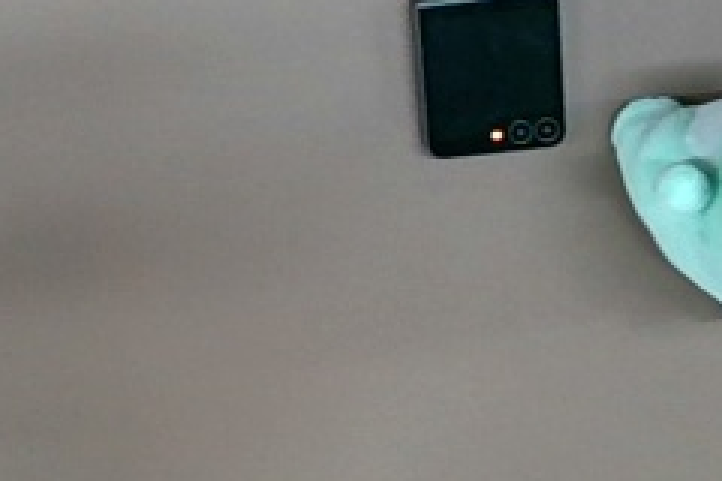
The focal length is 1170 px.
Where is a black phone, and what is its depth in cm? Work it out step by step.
Location: (488, 46)
Opposite edges: (420, 78), (561, 64)
Apparent span = sqrt((561 - 420)^2 + (78 - 64)^2) = 142 px
Actual span ≈ 7.1 cm
Distance = focal length * actual span / apparent span = 1170 * 7.1 / 142 = 58.5 cm
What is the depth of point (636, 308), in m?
0.62
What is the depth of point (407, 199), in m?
0.61
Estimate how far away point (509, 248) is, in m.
0.62
